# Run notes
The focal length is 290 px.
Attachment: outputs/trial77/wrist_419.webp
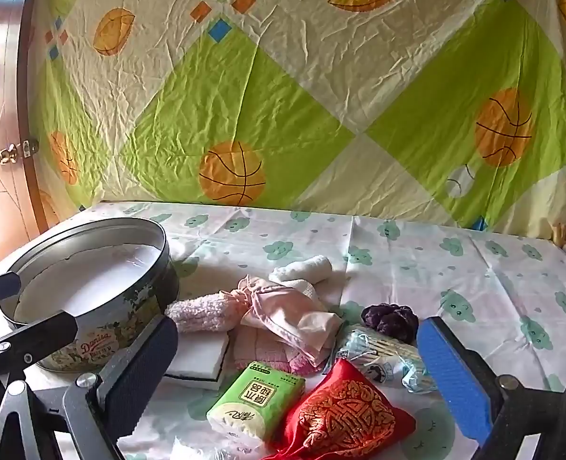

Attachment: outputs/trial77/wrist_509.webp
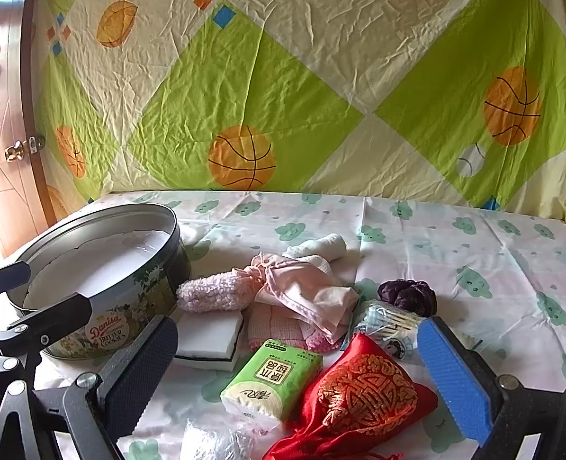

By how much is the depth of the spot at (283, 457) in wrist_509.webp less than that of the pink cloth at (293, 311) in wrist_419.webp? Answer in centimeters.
12.4
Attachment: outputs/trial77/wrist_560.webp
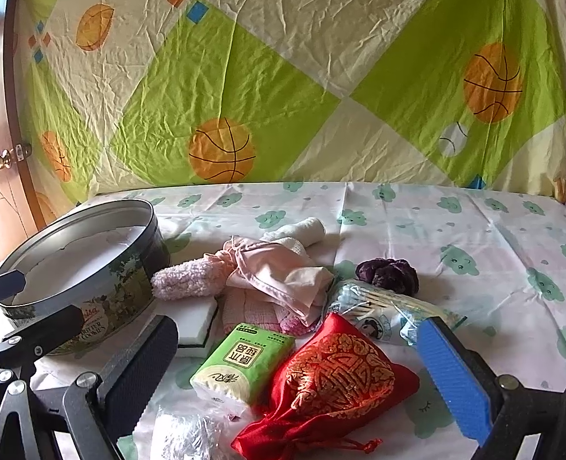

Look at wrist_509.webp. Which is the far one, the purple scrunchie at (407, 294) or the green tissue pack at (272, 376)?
purple scrunchie
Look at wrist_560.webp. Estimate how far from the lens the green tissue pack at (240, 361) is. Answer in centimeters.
18.0
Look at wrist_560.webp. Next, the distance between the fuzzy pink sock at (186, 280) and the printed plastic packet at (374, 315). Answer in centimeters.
15.7
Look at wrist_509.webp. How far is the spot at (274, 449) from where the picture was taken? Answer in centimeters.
13.5
